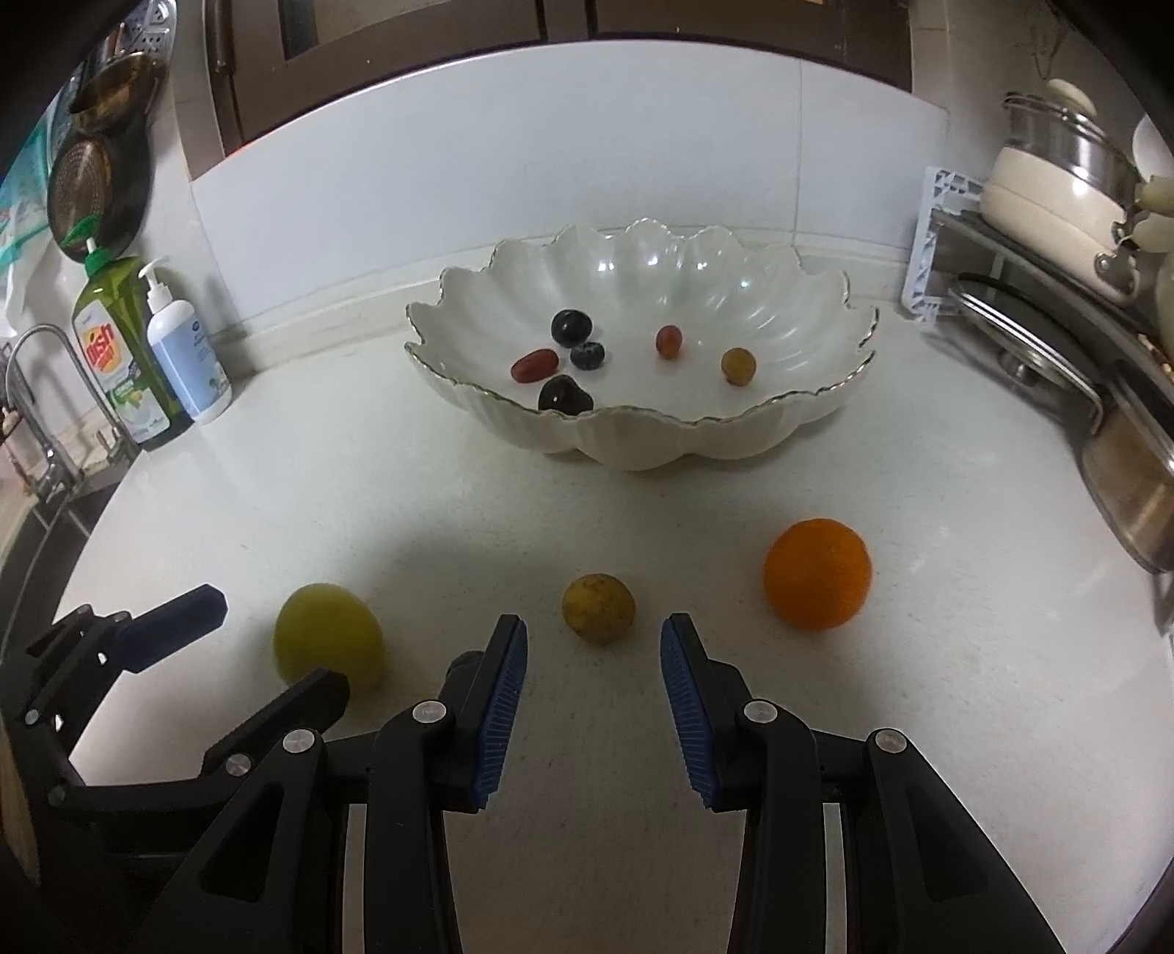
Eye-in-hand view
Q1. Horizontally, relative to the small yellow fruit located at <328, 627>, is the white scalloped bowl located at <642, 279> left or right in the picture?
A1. Right.

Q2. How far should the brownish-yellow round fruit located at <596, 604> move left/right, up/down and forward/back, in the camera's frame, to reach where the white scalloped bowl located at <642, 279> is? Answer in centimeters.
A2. Right 3.9 centimetres, up 22.2 centimetres and forward 18.1 centimetres.

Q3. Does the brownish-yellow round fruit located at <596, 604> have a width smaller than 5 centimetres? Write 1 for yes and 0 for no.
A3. 1

